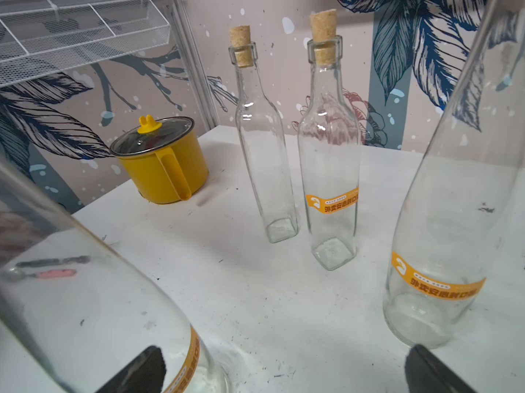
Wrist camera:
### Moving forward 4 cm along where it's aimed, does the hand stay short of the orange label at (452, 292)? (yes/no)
yes

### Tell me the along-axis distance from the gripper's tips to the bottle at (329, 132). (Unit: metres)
0.183 m

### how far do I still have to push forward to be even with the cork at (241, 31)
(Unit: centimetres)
24.4 cm

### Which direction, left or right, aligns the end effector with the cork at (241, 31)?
left

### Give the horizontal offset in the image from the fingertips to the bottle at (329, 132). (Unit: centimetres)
4.0 cm right

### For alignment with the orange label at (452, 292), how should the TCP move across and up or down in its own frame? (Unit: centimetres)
12.9 cm right, then 4.7 cm down

